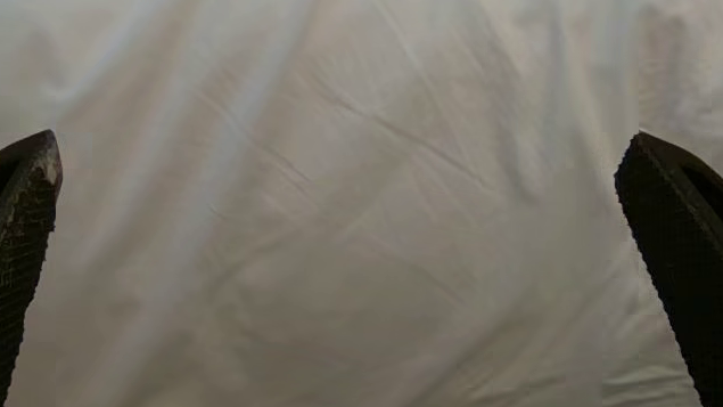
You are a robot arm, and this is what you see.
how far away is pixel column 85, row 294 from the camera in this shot 20.4 in
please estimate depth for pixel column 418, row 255 19.4 in
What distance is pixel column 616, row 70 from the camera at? 18.0 in
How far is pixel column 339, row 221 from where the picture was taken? 19.2 in
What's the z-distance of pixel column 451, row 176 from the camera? 18.7 in
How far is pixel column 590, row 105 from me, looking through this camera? 18.0 in
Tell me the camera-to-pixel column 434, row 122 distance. 18.4 in
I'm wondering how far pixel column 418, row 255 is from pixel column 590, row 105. 5.5 in
